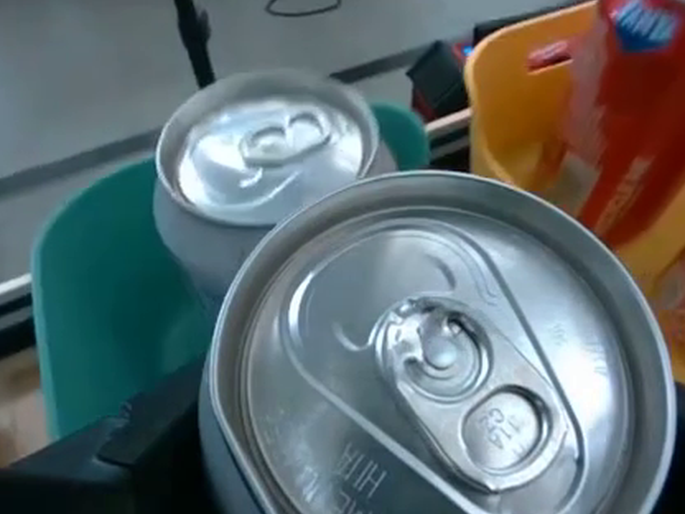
The silver-grey soda can at (438, 363) appears at a camera distance of 73 mm.
